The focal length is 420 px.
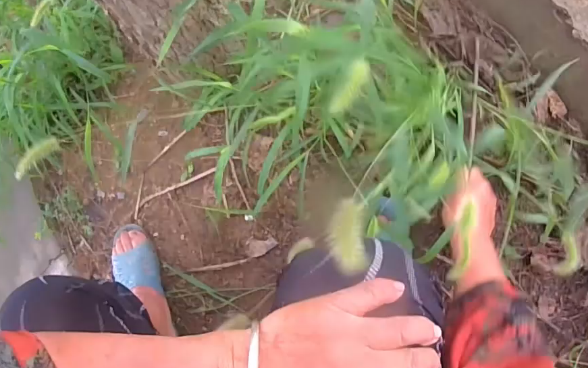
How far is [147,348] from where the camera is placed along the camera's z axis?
230 millimetres

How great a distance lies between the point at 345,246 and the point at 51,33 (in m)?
0.602

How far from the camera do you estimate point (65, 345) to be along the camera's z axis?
8.72 inches

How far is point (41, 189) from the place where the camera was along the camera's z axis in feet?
2.393

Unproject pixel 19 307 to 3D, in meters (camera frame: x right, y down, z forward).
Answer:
(-0.232, 0.106, 0.284)

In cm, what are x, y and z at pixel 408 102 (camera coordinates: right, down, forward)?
(14.3, -10.3, 50.2)

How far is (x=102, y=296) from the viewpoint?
1.180 feet

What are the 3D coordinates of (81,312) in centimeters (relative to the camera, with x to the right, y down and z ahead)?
(-18.3, 11.2, 31.2)

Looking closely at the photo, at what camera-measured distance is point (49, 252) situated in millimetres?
701

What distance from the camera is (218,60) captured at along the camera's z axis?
1.984ft

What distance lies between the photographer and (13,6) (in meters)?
0.535

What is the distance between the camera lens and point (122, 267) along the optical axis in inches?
26.28

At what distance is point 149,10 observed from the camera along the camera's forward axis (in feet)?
1.374
